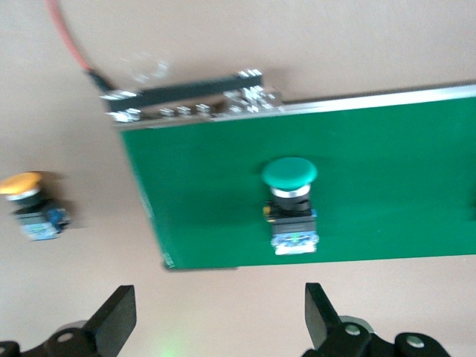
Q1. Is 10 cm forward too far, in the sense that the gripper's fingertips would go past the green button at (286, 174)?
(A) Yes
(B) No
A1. (A)

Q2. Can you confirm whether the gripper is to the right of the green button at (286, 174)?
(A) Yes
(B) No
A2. (B)

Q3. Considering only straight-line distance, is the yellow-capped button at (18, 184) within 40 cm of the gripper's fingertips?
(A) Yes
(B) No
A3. (A)

